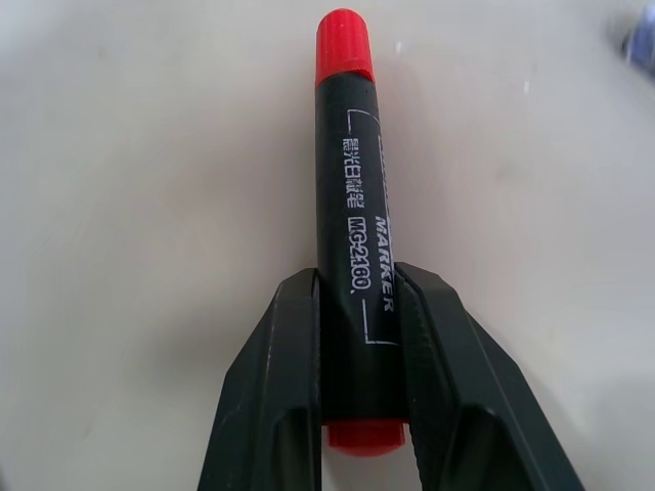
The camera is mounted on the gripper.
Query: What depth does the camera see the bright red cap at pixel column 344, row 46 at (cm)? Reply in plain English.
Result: I'd say 11.2 cm.
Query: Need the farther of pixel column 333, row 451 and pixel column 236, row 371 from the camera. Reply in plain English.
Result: Pixel column 333, row 451 is farther.
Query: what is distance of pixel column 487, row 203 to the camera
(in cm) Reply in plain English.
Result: About 11.9 cm.
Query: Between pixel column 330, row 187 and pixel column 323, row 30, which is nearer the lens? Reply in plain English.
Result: I'd say pixel column 330, row 187.
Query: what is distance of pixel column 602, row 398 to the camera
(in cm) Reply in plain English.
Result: About 9.8 cm from the camera.
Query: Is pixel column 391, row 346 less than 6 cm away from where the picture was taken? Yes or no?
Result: No
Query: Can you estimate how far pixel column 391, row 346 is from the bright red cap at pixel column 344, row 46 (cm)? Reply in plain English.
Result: 8.3 cm
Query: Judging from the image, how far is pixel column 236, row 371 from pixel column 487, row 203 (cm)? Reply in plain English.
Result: I'd say 9.0 cm.
